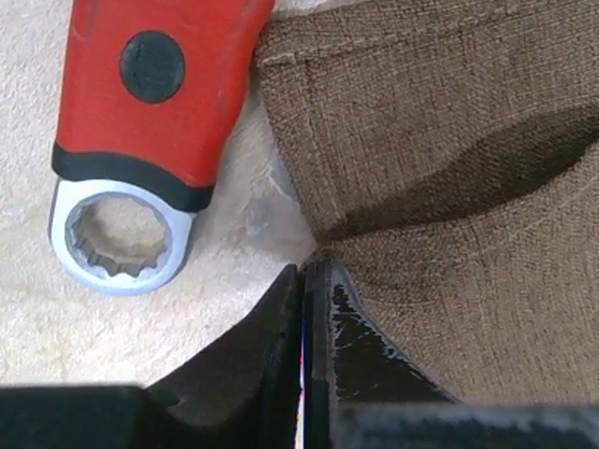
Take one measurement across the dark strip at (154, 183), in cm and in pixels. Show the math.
Actual span ~ 3.3 cm
Edge pixels: (53, 156), (211, 198)
Apparent span = sqrt((211 - 53)**2 + (198 - 156)**2) = 163 px
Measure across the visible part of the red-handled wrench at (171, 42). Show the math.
Actual span ~ 3.4 cm
Edge pixels: (71, 19), (250, 61)
Apparent span = sqrt((250 - 71)**2 + (61 - 19)**2) = 184 px
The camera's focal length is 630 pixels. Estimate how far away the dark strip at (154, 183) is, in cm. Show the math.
Depth = focal length * actual span / apparent span = 630 * 3.3 / 163 = 12.8 cm
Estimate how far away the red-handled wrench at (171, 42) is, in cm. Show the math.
Depth = focal length * actual span / apparent span = 630 * 3.4 / 184 = 11.6 cm
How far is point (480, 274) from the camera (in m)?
0.158
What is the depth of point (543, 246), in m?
0.156
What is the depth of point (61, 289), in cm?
15.5
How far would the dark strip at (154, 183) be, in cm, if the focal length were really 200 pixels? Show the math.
Depth = focal length * actual span / apparent span = 200 * 3.3 / 163 = 4.0 cm
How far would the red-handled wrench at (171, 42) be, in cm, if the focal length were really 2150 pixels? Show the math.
Depth = focal length * actual span / apparent span = 2150 * 3.4 / 184 = 39.7 cm
